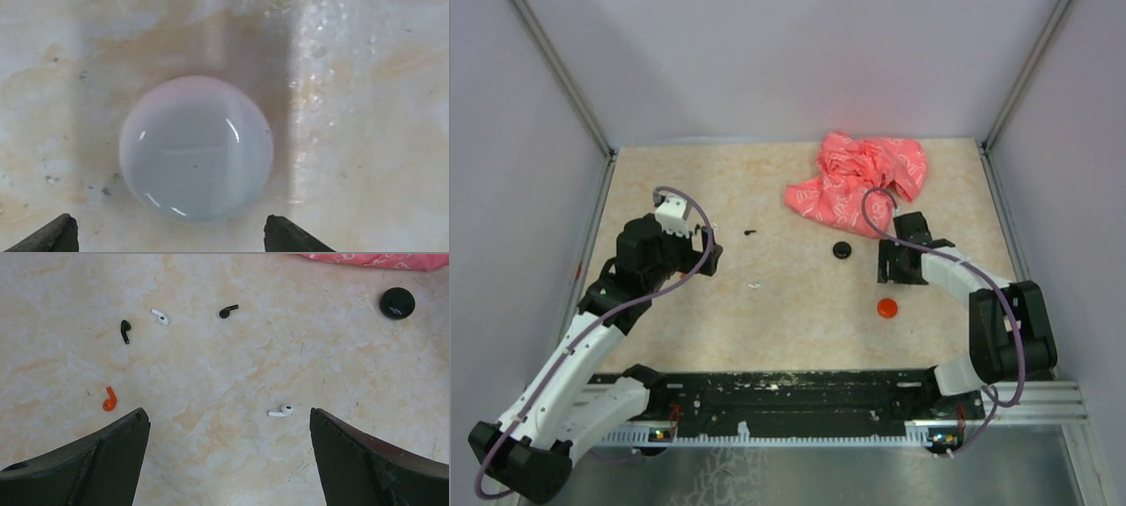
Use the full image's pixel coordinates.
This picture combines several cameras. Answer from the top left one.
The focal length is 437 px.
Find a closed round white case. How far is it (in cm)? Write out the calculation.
Position in the image: (196, 147)
Endpoints: (119, 148), (273, 148)
Size in pixels = 273 − 119 = 154 px
True size ≈ 4.8 cm
Depth = focal length × true size ÷ size in pixels = 437 × 4.8 ÷ 154 = 13.6 cm
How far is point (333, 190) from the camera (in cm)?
15.9
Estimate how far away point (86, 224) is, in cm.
16.8
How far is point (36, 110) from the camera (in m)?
0.150
